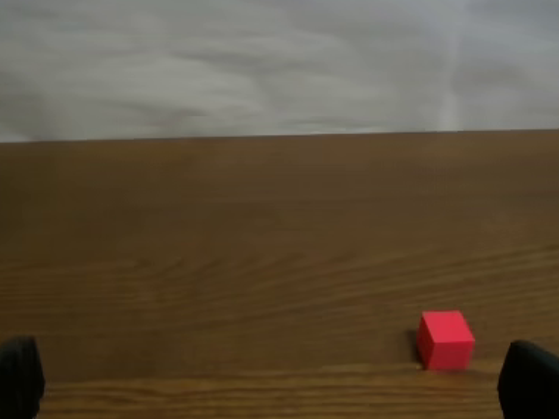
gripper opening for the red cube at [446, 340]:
3 centimeters
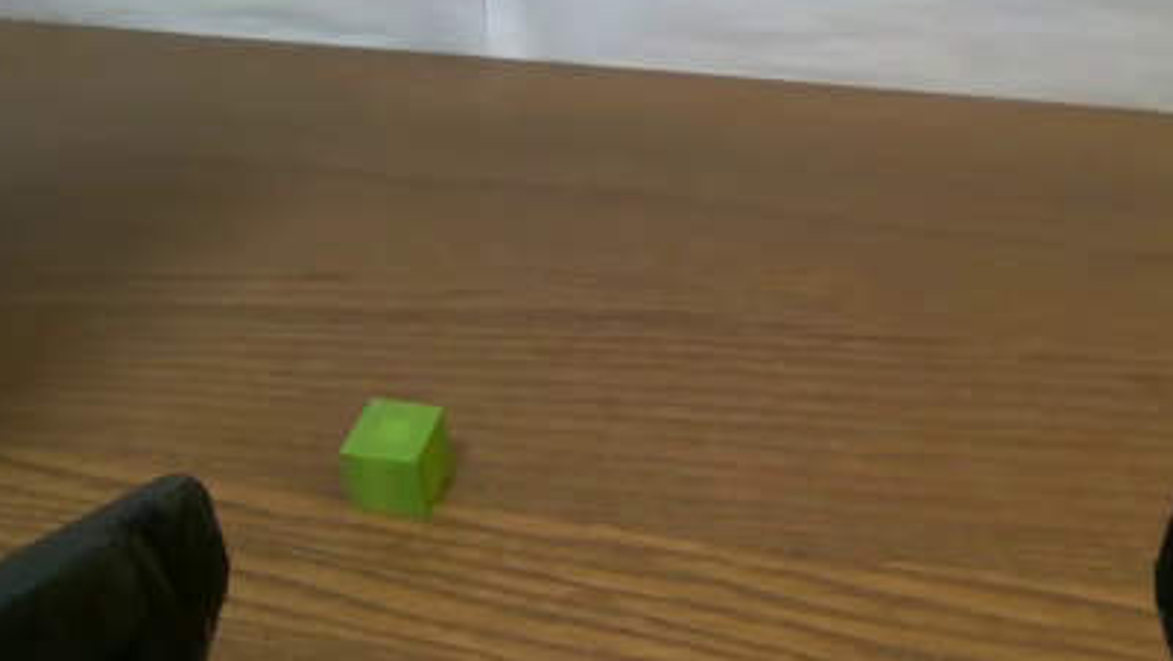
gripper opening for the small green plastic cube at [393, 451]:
3 centimeters
